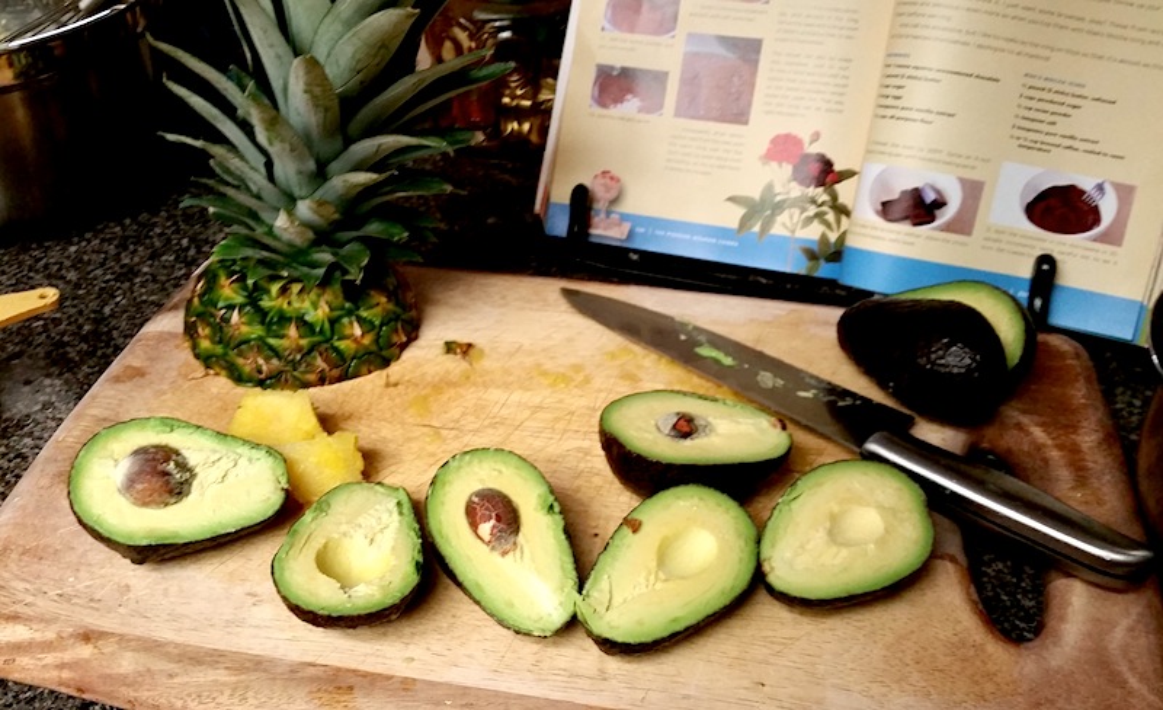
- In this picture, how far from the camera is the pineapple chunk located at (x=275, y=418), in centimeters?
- 77.4 cm
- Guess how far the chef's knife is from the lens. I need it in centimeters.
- 76.0 cm
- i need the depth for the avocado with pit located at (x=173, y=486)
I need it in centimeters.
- 71.2 cm
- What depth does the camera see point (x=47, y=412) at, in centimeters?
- 84.1 cm
